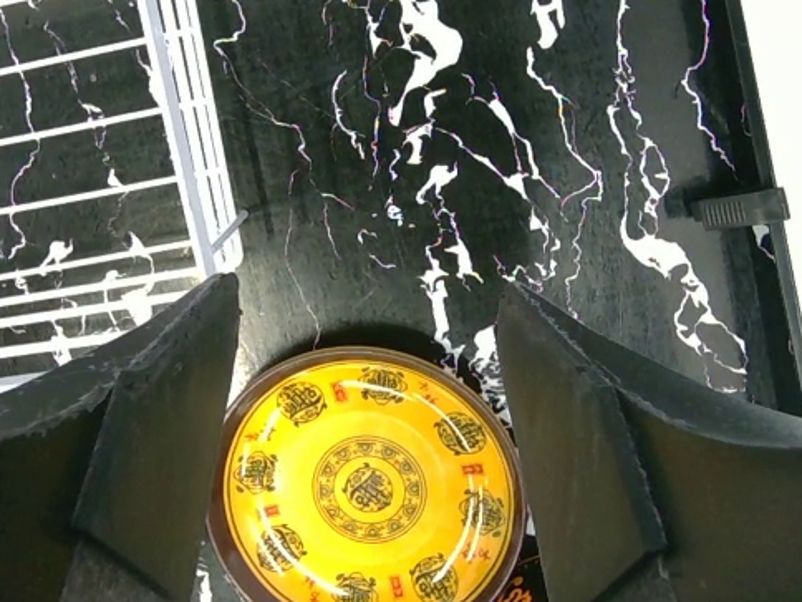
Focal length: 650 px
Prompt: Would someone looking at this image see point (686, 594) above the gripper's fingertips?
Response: No.

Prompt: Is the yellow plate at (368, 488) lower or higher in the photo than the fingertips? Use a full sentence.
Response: In the photo, the yellow plate at (368, 488) appears lower than the fingertips.

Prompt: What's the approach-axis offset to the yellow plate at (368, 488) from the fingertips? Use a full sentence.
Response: The fingertips would draw even with the yellow plate at (368, 488) after a forward move of 1.8 cm.

